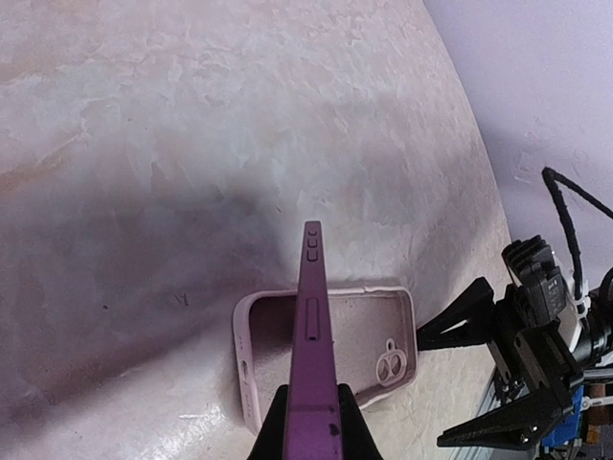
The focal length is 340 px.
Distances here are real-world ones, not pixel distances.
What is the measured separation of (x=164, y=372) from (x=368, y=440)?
103 millimetres

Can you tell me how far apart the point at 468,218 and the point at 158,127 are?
373 millimetres

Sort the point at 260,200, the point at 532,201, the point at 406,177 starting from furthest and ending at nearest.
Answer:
1. the point at 532,201
2. the point at 406,177
3. the point at 260,200

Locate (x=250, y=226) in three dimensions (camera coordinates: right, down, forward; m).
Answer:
(-0.030, -0.002, 0.176)

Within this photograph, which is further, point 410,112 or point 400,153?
point 410,112

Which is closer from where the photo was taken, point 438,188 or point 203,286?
point 203,286

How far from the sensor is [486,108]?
0.54 m

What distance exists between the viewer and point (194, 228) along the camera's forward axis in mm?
154

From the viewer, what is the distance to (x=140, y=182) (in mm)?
138

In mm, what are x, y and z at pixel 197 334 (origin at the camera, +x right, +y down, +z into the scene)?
(-51, 48, 145)

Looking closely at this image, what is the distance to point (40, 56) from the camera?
10.7cm

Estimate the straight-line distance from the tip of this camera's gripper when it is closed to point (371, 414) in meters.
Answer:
0.15

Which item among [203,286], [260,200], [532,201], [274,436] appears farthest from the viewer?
[532,201]

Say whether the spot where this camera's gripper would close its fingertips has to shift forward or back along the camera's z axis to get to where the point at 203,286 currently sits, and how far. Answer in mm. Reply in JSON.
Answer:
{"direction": "forward", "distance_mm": 58}

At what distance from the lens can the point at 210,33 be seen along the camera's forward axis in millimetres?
175

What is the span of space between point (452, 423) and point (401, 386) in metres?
0.14

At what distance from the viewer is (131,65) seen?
140 millimetres

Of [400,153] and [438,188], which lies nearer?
[400,153]

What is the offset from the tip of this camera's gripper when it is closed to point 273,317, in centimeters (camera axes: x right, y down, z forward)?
(-1.9, -0.5, 7.9)

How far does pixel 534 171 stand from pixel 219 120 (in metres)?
0.60

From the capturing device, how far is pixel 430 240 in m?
0.31

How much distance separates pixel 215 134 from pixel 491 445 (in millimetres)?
261

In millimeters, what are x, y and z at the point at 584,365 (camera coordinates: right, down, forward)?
(202, 98, 174)

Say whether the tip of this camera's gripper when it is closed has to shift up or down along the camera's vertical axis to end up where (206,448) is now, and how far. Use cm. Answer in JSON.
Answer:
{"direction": "down", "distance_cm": 5.4}

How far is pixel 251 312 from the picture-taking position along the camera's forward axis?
0.17 m

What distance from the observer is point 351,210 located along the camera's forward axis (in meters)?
0.23

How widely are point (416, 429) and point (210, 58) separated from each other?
1.065 feet
